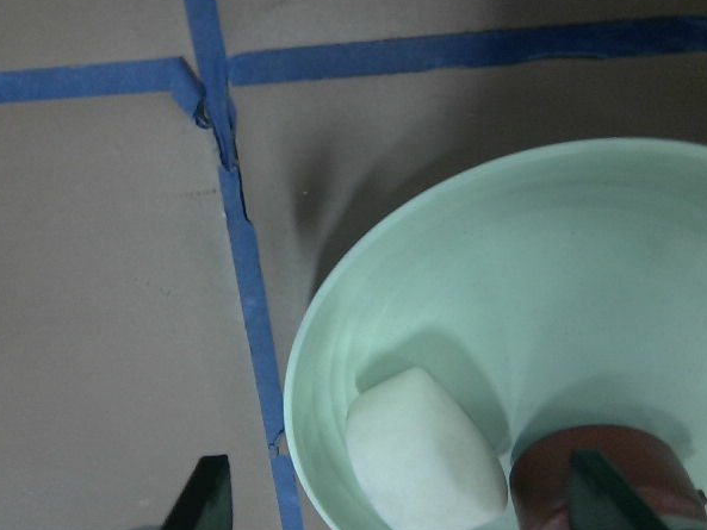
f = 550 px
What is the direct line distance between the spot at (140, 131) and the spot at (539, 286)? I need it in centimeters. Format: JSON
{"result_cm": 14.3}
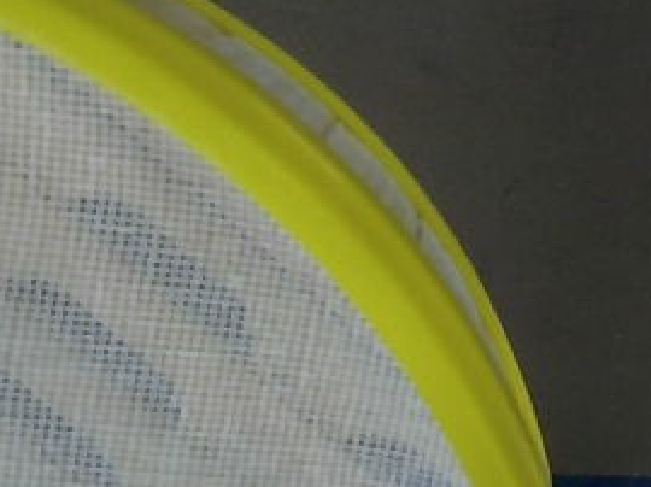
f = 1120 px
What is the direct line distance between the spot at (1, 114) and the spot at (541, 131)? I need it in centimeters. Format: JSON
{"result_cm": 17.7}
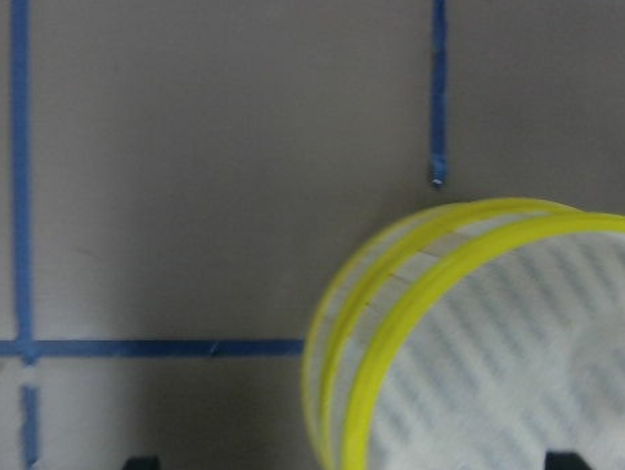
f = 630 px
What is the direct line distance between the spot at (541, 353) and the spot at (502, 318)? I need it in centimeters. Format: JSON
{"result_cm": 2.8}
